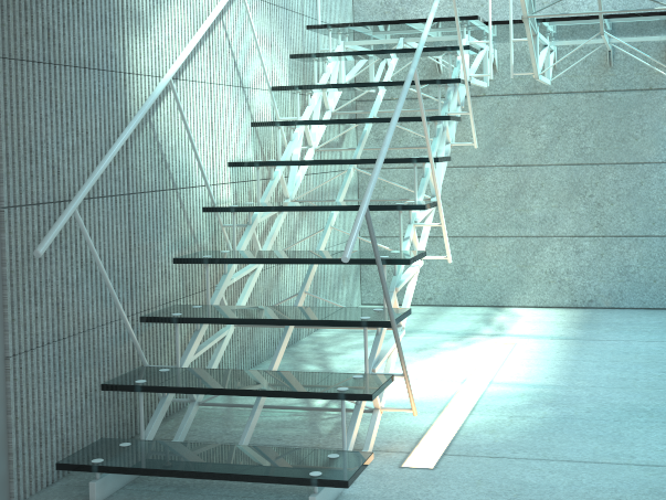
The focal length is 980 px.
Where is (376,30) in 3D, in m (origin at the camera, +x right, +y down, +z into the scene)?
(0.21, -1.07, 4.71)

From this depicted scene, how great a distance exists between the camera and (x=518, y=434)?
10.5ft

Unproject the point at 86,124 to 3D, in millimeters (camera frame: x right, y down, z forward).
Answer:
(-760, -392, 3069)

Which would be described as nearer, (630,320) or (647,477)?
(647,477)

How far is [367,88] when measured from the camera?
4.21m

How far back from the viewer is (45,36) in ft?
9.34

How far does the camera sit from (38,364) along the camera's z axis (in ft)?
9.42

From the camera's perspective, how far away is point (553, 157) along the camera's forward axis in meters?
5.41

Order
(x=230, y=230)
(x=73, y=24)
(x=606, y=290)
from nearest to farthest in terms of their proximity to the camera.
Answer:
(x=73, y=24) < (x=230, y=230) < (x=606, y=290)

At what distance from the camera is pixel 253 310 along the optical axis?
10.5 feet

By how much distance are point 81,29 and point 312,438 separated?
4.89 feet

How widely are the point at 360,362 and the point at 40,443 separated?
1.73 m

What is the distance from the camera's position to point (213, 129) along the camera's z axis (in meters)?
3.92

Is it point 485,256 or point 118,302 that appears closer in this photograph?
point 118,302

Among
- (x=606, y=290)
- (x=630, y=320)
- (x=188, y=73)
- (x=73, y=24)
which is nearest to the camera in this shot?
(x=73, y=24)

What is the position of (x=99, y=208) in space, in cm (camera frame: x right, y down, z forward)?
(-73, -14, 315)

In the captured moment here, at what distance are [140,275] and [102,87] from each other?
2.16 ft

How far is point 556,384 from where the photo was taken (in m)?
3.81

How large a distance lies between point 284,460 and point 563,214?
317 centimetres

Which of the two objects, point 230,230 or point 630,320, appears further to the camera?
point 630,320

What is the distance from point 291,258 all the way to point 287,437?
584 millimetres

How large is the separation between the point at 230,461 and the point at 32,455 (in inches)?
22.7

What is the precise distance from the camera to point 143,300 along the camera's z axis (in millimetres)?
3415
